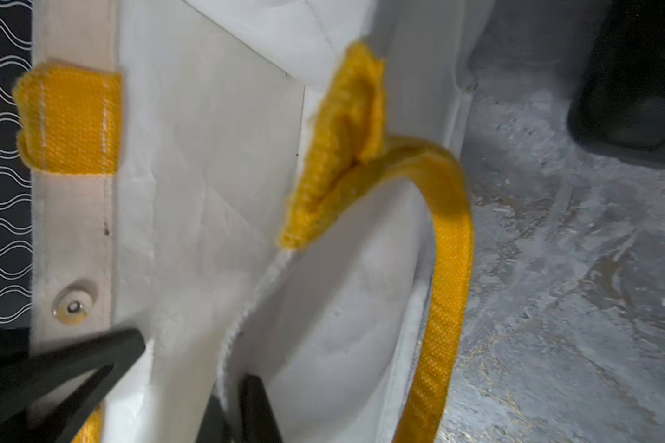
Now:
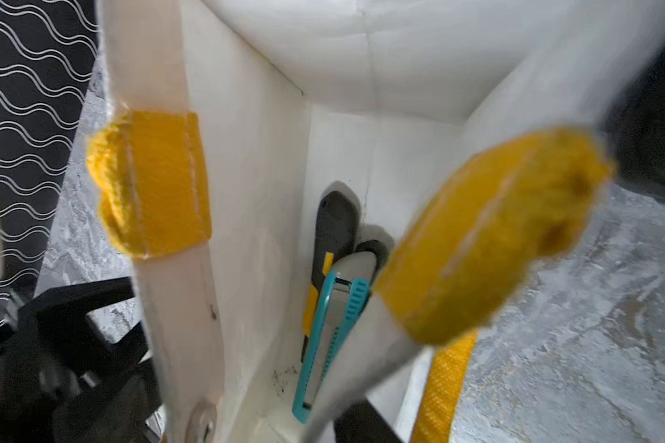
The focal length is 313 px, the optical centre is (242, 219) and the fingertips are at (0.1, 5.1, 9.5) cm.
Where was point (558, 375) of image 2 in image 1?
[542, 340]
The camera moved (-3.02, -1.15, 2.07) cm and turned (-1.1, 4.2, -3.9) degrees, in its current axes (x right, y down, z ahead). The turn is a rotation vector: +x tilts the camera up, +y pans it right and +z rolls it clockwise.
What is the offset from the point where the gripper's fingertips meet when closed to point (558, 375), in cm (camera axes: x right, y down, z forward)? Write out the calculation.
In image 1: (542, 340)
Lens distortion: small
Corrected for the turn = (542, 340) rotated by (1.1, -4.2, 3.9) degrees = (491, 344)
Disparity in x = 491 - 558 = -67 px
Pixels from centre = 491 - 242 = 249 px
Depth = (focal length * move right - pixels from centre * move ahead) / disparity = (313 * (-3.02) - 249 * 2.07) / (-67) = (-945.26 - 515.43) / (-67) = -1460.69 / (-67) = 21.8 cm
Right of the camera: about 22.2 cm
Down from the camera: about 10.2 cm
Offset = (right, down, depth) - fingertips = (22.2, 10.2, 21.8) - (0.1, 5.1, 9.5) = (22.1, 5.1, 12.3) cm
Between the fingers? no
